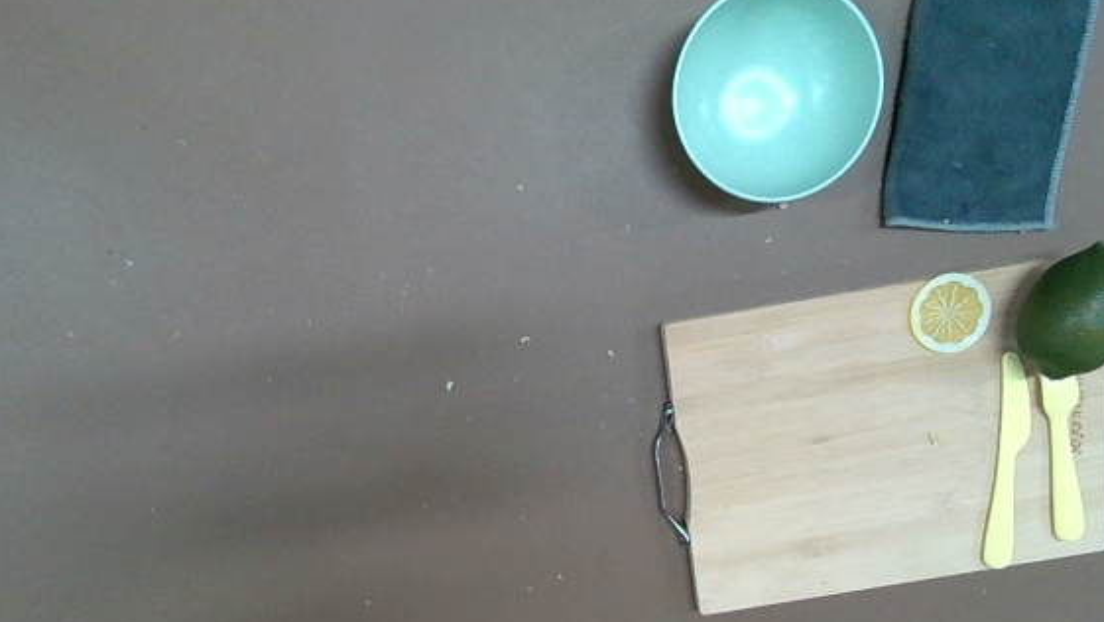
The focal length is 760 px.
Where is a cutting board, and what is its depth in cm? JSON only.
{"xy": [841, 441], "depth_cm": 57.4}
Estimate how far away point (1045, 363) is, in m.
0.518
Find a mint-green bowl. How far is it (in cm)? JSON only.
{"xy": [780, 67], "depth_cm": 51.1}
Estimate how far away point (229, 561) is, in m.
0.607
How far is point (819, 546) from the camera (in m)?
0.595
